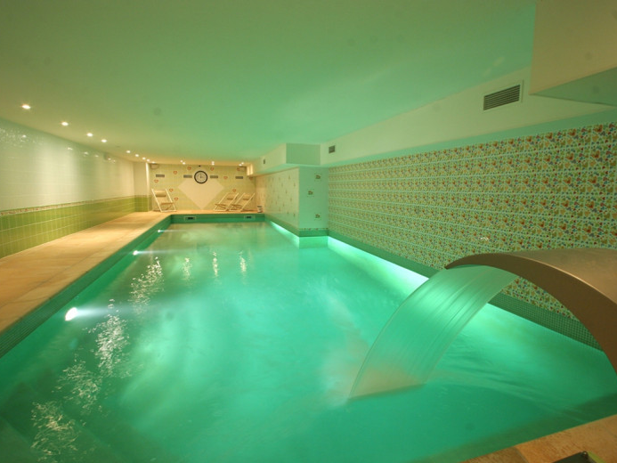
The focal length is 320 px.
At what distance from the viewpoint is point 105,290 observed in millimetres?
4406

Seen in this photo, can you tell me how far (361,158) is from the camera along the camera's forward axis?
620cm

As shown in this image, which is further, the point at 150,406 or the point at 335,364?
the point at 335,364

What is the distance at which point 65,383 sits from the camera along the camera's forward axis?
238 cm

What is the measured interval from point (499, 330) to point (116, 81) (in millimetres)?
4805

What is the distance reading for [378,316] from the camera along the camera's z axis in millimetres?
3730

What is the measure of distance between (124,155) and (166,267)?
6822mm

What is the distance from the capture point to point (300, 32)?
236 cm

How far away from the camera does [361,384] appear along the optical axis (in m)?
2.40

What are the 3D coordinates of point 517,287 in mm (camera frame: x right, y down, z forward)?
(2200, 585, 3402)

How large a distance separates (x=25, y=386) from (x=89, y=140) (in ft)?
21.2

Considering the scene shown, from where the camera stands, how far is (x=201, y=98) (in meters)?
3.99

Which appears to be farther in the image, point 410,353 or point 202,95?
point 202,95

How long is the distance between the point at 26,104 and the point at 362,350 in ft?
16.8

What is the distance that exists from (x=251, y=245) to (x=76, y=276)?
4.13m

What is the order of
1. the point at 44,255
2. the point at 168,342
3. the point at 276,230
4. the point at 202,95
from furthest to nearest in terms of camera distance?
the point at 276,230
the point at 44,255
the point at 202,95
the point at 168,342

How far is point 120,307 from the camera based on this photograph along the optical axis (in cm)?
384

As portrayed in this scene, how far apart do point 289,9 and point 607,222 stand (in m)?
3.01

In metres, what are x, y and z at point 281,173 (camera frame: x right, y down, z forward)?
(-0.85, -1.86, 10.28)

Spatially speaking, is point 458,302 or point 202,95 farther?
point 202,95

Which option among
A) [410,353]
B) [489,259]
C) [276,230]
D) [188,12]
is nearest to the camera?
[489,259]

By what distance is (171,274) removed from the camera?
5198 millimetres

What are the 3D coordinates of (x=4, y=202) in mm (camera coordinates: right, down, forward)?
(-4683, -446, 4941)
